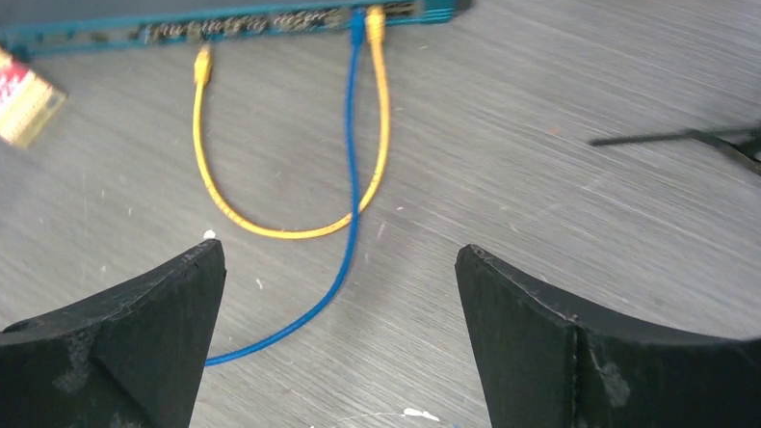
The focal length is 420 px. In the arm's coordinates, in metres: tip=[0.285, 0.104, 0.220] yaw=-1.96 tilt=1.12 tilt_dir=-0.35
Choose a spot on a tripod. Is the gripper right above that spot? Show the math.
Tripod: at (742, 150)
Spot straight below the gripper: (367, 283)
Offset right in the picture ≈ 0.299 m
Offset up in the picture ≈ 0.098 m
Picture right, in the arm's axes = (cos(yaw), sin(yaw)) = (cos(-1.96), sin(-1.96)) = (-0.379, -0.925)
Picture up, in the arm's axes = (-sin(yaw), cos(yaw)) = (0.925, -0.379)
Move = offset right × picture right + offset up × picture up = 0.299 × (-0.379, -0.925) + 0.098 × (0.925, -0.379) = (-0.023, -0.314) m
Target = tip + move = (0.285, 0.104) + (-0.023, -0.314) = (0.262, -0.210) m
Length of the move = √((-0.023)² + (-0.314)²) = 0.315 m
Lined up (within 0.02 m)? 0.315 ≥ 0.02, so no
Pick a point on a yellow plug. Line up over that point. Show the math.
Yellow plug: at (377, 18)
Spot straight below the gripper: (367, 283)
Offset right in the picture ≈ 0.015 m
Offset up in the picture ≈ 0.222 m
Picture right, in the arm's axes = (cos(yaw), sin(yaw)) = (cos(-1.96), sin(-1.96)) = (-0.379, -0.925)
Picture up, in the arm's axes = (-sin(yaw), cos(yaw)) = (0.925, -0.379)
Move = offset right × picture right + offset up × picture up = 0.015 × (-0.379, -0.925) + 0.222 × (0.925, -0.379) = (0.200, -0.098) m
Target = tip + move = (0.285, 0.104) + (0.200, -0.098) = (0.485, 0.006) m
Length of the move = √(0.200² + (-0.098)²) = 0.223 m
Lined up already (within 0.02 m)? 0.223 ≥ 0.02, so no
